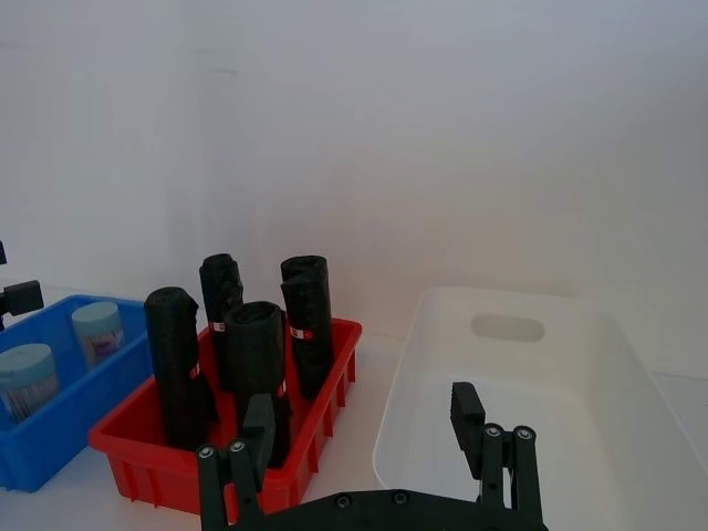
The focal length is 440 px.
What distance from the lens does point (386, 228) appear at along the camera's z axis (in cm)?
56.0

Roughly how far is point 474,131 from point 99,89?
50.6 centimetres

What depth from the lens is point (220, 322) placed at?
0.47 meters

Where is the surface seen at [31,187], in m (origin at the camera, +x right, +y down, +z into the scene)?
(-0.519, -0.127, 0.697)

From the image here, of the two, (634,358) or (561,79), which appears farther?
(561,79)

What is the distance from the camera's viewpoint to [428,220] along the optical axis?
0.54 metres

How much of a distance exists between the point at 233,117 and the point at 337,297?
0.910ft

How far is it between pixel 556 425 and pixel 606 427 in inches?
1.86

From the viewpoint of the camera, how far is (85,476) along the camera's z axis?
1.291 ft

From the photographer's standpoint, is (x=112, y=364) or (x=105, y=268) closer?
(x=112, y=364)

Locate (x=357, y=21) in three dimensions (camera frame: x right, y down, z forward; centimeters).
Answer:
(0.6, -26.7, 47.3)

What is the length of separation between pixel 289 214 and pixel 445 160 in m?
0.22

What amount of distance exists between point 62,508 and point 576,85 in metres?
0.62

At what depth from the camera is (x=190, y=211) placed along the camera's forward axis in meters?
0.63

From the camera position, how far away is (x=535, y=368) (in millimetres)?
495

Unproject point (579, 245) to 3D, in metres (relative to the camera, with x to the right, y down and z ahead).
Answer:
(0.261, -0.024, 0.499)

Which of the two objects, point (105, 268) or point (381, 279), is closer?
point (381, 279)

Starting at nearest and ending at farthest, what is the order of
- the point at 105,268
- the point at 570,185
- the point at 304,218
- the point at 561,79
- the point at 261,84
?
1. the point at 561,79
2. the point at 570,185
3. the point at 261,84
4. the point at 304,218
5. the point at 105,268

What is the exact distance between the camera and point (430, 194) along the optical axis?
1.724 ft

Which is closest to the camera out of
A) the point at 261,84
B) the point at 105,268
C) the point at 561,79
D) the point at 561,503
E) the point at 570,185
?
the point at 561,503

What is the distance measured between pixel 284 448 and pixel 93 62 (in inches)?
22.03

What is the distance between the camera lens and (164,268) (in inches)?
27.14

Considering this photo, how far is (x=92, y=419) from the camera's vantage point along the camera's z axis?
43.0 cm
